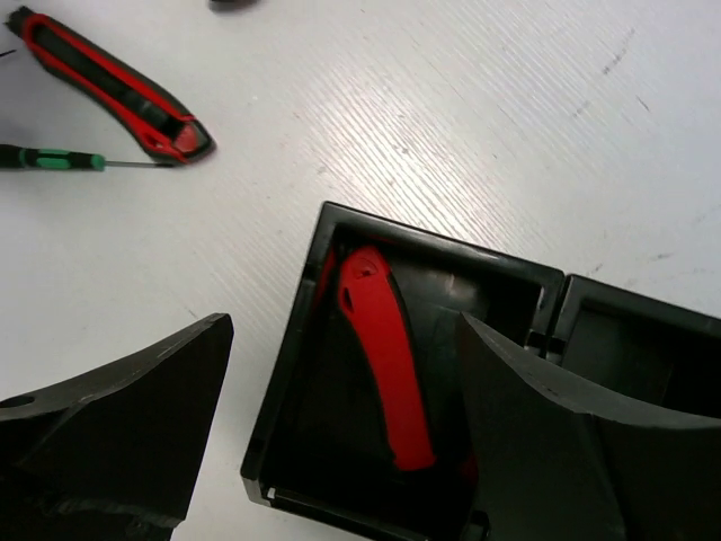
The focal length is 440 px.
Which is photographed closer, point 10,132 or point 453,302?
point 453,302

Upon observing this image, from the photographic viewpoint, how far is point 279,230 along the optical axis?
11.48 inches

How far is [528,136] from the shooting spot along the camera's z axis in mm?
281

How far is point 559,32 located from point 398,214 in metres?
0.16

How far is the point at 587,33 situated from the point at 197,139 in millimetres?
258

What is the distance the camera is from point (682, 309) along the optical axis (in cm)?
20.2

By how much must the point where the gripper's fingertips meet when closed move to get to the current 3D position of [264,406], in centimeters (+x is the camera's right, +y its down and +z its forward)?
(-4.1, 4.6, 6.6)

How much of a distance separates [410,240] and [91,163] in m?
0.23

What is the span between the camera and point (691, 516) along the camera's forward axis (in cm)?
5.0

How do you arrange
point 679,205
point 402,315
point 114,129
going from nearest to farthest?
point 402,315
point 679,205
point 114,129

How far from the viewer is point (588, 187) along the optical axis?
10.99 inches

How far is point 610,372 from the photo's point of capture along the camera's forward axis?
0.906ft

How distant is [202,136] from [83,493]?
0.823 ft

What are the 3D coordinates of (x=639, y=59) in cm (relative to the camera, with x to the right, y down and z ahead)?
(17.7, -13.8, 27.7)

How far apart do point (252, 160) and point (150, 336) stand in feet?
0.45

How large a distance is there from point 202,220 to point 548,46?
252 mm

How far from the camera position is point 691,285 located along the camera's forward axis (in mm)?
276

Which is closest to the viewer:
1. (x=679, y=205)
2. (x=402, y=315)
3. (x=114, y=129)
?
(x=402, y=315)

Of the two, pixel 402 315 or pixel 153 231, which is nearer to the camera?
pixel 402 315

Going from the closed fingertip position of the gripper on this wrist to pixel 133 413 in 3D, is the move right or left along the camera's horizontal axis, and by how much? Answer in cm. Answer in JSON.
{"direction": "left", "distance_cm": 3.9}

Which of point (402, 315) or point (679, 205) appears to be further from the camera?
point (679, 205)

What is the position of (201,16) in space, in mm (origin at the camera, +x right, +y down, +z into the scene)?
(-108, -176, 294)

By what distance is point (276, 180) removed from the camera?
0.29 m

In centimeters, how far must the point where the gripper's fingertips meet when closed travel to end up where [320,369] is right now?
14.6

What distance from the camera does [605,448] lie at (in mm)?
61

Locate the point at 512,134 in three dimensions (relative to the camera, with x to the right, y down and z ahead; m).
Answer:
(0.097, -0.091, 0.282)

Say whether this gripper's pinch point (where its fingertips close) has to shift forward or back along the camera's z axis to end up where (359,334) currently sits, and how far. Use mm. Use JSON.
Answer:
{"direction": "forward", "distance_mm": 100}
